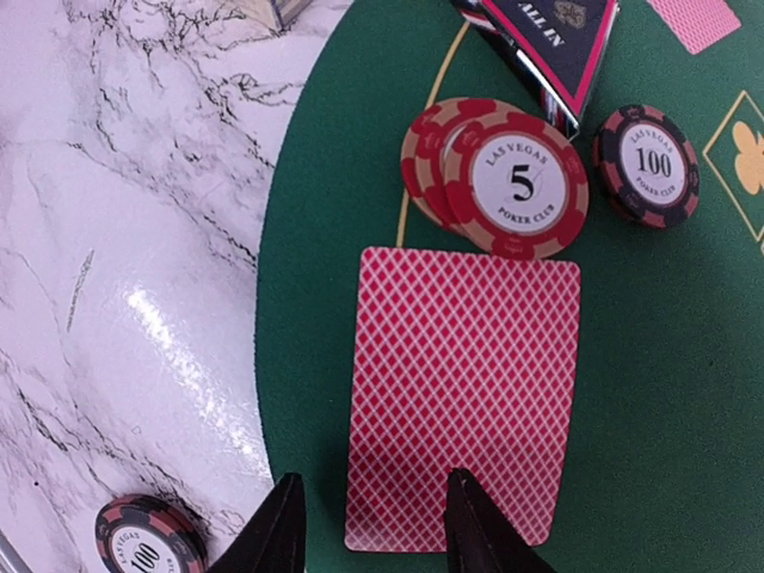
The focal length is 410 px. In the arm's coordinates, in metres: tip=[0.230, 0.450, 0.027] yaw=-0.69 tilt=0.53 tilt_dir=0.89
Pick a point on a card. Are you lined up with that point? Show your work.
Card: at (468, 337)
Going straight down, the gripper lands at: (376, 475)
Offset right in the picture ≈ 0.025 m
Offset up in the picture ≈ 0.039 m
Picture right, in the arm's axes = (cos(yaw), sin(yaw)) = (cos(-0.69), sin(-0.69)) = (0.771, -0.637)
Picture up, in the arm's axes = (-sin(yaw), cos(yaw)) = (0.637, 0.771)
Move = offset right · picture right + offset up · picture up = 0.025 · (0.771, -0.637) + 0.039 · (0.637, 0.771) = (0.044, 0.014) m
Target = tip + move = (0.230, 0.450) + (0.044, 0.014) = (0.274, 0.464) m
Length of the move = √(0.044² + 0.014²) = 0.046 m
Lined up (within 0.02 m)? 0.046 ≥ 0.02, so no
